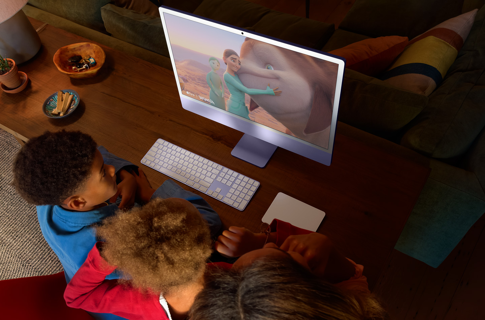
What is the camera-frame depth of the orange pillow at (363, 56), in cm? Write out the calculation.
Edge pixels: (329, 52), (408, 38)
Real size parallel to the image plane ≈ 37.2 cm
Size in the image = √((408 - 329)² + (52 - 38)²) = 80 px
Focal length ≈ 330 px
Distance = focal length · real size / size in the image = 330 · 37.2 / 80 = 153.5 cm
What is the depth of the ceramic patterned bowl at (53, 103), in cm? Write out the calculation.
Edge pixels: (43, 103), (79, 103)
Real size parallel to the image plane ≈ 14.8 cm
Size in the image = 79 - 43 = 36 px
Distance = focal length · real size / size in the image = 330 · 14.8 / 36 = 135.7 cm
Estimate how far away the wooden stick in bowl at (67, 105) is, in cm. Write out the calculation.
Edge pixels: (71, 94), (61, 115)
Real size parallel to the image plane ≈ 9.7 cm
Size in the image = √((71 - 61)² + (115 - 94)²) = 23 px
Distance = focal length · real size / size in the image = 330 · 9.7 / 23 = 139.2 cm
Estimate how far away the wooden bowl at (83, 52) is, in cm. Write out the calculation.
Edge pixels: (53, 59), (105, 59)
Real size parallel to the image plane ≈ 23.5 cm
Size in the image = 105 - 53 = 52 px
Distance = focal length · real size / size in the image = 330 · 23.5 / 52 = 149.1 cm
